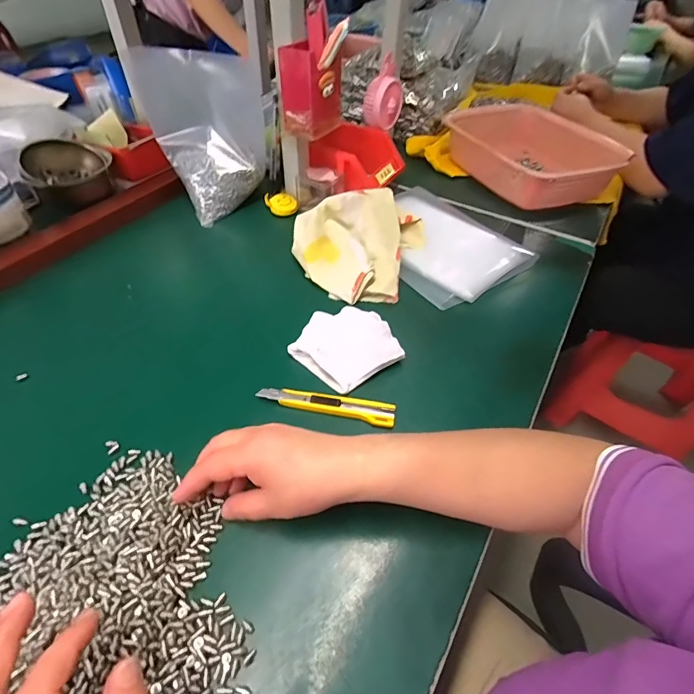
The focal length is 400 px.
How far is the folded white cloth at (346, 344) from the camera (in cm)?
44.6
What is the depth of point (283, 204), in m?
0.636
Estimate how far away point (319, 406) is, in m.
0.391
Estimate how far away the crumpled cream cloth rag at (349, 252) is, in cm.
53.0
